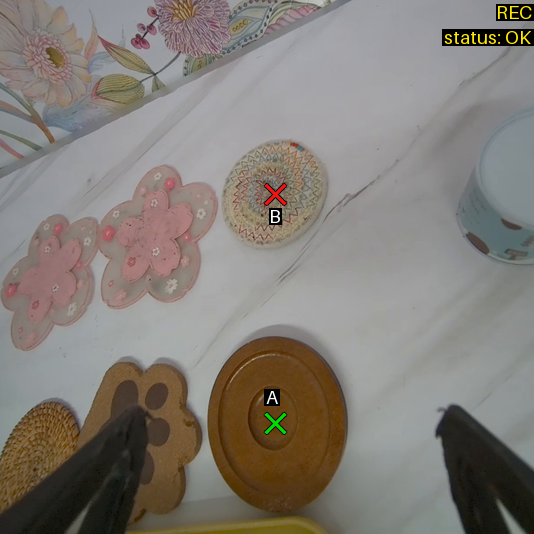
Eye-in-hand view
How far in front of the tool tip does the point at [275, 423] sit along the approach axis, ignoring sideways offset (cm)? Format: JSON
{"value_cm": 8.5}

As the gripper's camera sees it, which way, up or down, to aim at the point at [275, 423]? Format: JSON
{"value": "down"}

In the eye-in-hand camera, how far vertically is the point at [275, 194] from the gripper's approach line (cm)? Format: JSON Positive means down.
{"down_cm": -0.7}

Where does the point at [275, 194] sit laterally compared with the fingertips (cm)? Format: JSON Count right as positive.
{"right_cm": -1.1}

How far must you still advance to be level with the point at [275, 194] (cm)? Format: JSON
{"value_cm": 21.2}

